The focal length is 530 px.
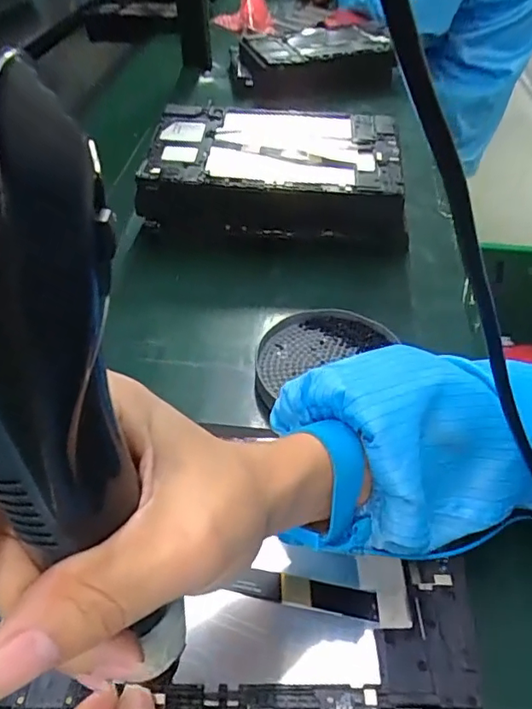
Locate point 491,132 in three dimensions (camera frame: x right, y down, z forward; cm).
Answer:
(52.1, -51.3, 123.0)

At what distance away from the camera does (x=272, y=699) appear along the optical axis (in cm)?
24.0

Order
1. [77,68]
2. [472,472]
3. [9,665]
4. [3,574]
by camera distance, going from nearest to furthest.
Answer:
1. [9,665]
2. [3,574]
3. [472,472]
4. [77,68]

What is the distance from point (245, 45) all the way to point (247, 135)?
0.330 metres

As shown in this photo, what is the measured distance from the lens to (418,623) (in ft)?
0.862

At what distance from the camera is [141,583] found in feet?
0.442

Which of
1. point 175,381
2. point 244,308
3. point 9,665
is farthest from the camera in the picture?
point 244,308

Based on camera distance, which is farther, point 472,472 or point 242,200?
point 242,200

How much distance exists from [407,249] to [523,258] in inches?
12.11

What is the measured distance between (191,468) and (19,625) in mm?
60

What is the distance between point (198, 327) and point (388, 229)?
0.199m

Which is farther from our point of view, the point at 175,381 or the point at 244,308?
the point at 244,308

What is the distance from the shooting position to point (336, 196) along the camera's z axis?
1.529 ft

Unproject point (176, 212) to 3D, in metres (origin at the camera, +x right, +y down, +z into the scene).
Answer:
(-0.082, -0.131, 0.490)

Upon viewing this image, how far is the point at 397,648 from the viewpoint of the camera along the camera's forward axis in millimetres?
255

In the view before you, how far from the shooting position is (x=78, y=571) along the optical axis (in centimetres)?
13.2

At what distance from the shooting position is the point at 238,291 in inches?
19.45

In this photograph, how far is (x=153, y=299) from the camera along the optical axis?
18.50 inches

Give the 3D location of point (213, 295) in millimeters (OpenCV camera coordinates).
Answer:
(-48, -54, 490)

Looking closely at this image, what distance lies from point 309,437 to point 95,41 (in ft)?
3.356

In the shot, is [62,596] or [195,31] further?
[195,31]

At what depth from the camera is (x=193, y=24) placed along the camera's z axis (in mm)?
734

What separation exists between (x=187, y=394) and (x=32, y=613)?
289 mm
